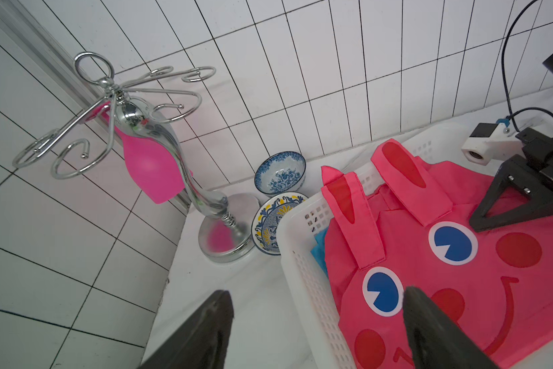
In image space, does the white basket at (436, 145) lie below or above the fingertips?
above
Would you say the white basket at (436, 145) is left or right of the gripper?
right
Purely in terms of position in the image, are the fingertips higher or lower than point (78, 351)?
higher
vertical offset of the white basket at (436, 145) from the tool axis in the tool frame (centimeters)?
down by 6 centimeters
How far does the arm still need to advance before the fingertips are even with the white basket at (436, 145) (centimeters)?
around 31 centimeters
